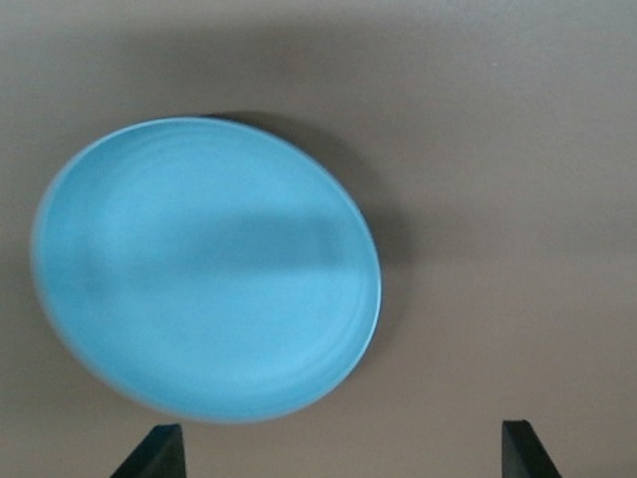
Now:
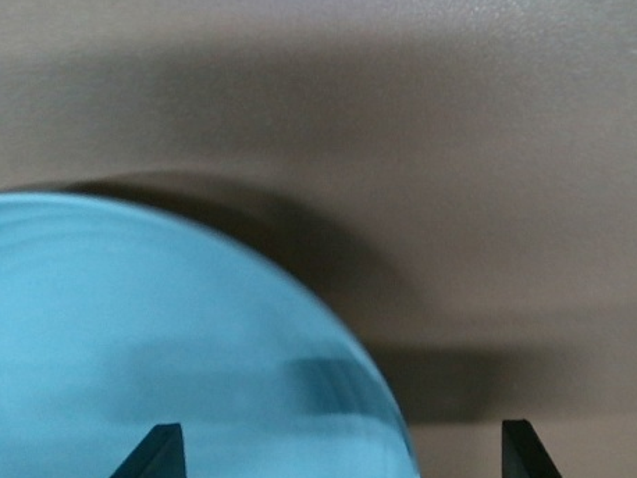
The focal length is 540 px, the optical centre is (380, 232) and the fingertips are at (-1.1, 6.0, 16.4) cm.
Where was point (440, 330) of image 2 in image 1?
[395, 204]
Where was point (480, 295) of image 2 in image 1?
[417, 185]
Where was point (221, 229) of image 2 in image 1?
[284, 140]
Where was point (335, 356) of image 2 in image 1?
[340, 215]
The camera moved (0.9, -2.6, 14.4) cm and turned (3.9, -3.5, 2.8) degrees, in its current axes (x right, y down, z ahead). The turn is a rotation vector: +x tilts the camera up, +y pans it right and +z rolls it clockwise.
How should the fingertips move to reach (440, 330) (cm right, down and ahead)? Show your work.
Same point in image 1: (395, 204)
Lens distortion: small
Without the rotation = (395, 204) rotated by (-3.9, 3.5, -2.8) degrees = (428, 239)
Shift in y = 239 - 330 = -91 px
Pixels from centre = 239 - 232 = 7 px
Depth = (focal length * move down - pixels from centre * move ahead) / shift = (540 * (-2.6) - 7 * 14.4) / (-91) = (-1404 - 100.8) / (-91) = -1504.8 / (-91) = 16.5 cm
Right of the camera = (x - centre x) * depth / focal length = (440 - 380) * 16.5 / 540 = 1.8 cm
Down from the camera = (y - centre y) * depth / focal length = (330 - 232) * 16.5 / 540 = 3.0 cm
From the fingertips = (right, down, depth) - fingertips = (1.8, 3.0, 16.5) - (-1.1, 6.0, 16.4) = (2.9, -3.0, 0.1) cm
Would the fingertips close on that exact spot? no
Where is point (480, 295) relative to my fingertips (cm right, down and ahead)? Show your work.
Same point in image 1: (417, 185)
Lens distortion: small
Without the rotation = (417, 185) rotated by (-3.9, 3.5, -2.8) degrees = (449, 219)
Shift in y = 219 - 295 = -76 px
Pixels from centre = 219 - 232 = -13 px
Depth = (focal length * move down - pixels from centre * move ahead) / shift = (540 * (-2.6) - (-13) * 14.4) / (-76) = (-1404 - (-187.2)) / (-76) = -1216.8 / (-76) = 16.0 cm
Right of the camera = (x - centre x) * depth / focal length = (480 - 380) * 16.0 / 540 = 3.0 cm
Down from the camera = (y - centre y) * depth / focal length = (295 - 232) * 16.0 / 540 = 1.9 cm
From the fingertips = (right, down, depth) - fingertips = (3.0, 1.9, 16.0) - (-1.1, 6.0, 16.4) = (4.1, -4.1, -0.4) cm
Would the fingertips close on that exact spot? no
